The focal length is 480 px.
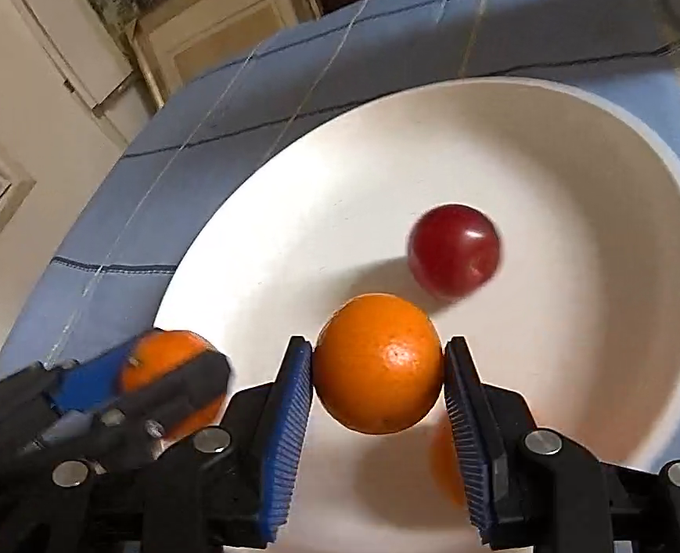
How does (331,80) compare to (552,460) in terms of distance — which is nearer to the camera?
(552,460)

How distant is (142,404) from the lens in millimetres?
143

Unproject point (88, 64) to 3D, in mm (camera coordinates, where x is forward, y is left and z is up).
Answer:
(1233, 791, 623)

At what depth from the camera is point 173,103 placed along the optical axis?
0.619 metres

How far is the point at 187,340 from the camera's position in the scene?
183mm

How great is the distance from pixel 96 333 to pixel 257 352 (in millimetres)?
191

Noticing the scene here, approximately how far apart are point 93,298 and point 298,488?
0.298 metres

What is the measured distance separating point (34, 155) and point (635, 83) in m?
1.408

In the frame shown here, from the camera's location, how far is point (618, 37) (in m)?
0.264

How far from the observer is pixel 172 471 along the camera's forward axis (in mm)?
72

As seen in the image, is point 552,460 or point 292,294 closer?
point 552,460

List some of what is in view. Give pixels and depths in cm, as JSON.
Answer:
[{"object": "smooth orange", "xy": [381, 370], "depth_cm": 11.0}, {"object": "plate", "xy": [612, 197], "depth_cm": 18.2}]

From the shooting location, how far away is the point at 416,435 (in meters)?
0.174

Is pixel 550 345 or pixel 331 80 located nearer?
pixel 550 345

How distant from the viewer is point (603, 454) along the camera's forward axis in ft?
0.396

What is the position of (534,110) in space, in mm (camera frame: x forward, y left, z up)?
(221, -98, 83)

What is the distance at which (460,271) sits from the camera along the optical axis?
0.179 metres

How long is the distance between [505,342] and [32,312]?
0.468m
